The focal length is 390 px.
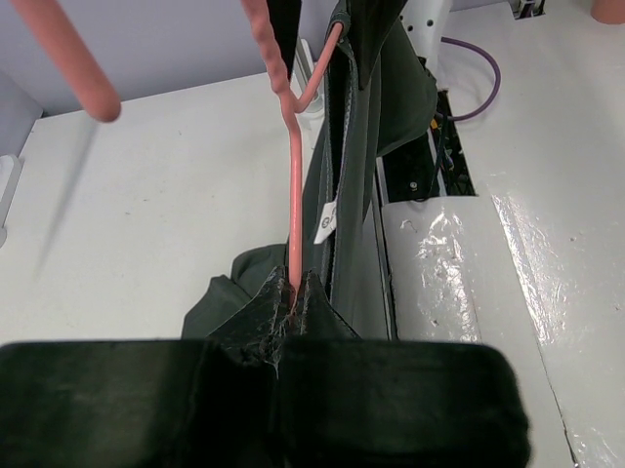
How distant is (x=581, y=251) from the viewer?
0.45m

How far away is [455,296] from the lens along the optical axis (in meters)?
0.45

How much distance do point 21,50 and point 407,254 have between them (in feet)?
2.67

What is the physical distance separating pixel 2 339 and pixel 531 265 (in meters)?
0.74

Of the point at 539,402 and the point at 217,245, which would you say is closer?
the point at 539,402

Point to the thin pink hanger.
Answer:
(295, 185)

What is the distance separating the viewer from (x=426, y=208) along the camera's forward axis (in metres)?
0.52

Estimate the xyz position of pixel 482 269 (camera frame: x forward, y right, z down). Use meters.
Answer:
(0.463, 0.206, 0.039)

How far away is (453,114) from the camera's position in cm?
58.9

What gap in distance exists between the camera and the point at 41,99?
825 millimetres

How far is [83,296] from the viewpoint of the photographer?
1.867 ft

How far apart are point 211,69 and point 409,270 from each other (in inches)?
22.78

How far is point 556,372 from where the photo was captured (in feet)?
1.31

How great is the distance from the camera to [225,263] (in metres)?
0.55

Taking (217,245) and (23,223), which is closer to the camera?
(217,245)

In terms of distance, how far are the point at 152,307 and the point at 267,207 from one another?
0.710 feet

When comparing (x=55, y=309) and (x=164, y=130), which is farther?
(x=164, y=130)

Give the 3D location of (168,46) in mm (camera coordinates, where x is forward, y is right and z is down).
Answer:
(725, -275, -365)
